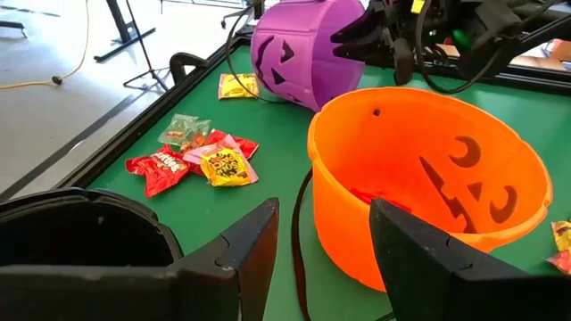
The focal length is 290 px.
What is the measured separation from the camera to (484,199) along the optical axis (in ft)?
0.856

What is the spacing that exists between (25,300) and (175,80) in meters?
0.626

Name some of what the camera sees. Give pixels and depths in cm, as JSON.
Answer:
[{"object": "orange bucket", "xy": [428, 169], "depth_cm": 30.7}]

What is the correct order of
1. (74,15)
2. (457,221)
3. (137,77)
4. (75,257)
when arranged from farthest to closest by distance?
1. (74,15)
2. (137,77)
3. (457,221)
4. (75,257)

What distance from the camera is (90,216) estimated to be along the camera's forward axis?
0.661ft

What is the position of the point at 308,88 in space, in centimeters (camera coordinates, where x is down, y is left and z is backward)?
(-9.9, -2.7, -38.5)

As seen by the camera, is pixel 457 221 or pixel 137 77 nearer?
pixel 457 221

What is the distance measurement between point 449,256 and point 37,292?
0.240 ft

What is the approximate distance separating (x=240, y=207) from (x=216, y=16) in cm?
340.7

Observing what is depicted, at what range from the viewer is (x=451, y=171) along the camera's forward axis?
290 mm

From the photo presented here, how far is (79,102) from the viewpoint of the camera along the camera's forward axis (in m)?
2.021

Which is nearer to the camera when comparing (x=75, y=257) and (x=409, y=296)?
(x=409, y=296)

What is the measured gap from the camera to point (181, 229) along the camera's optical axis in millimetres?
327

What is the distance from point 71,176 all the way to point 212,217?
19.1cm

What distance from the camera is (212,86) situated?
1.784 feet

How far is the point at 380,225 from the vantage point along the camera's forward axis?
0.092 meters

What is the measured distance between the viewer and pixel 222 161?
368 millimetres

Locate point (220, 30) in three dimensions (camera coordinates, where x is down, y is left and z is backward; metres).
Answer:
(-1.354, 0.687, -2.939)
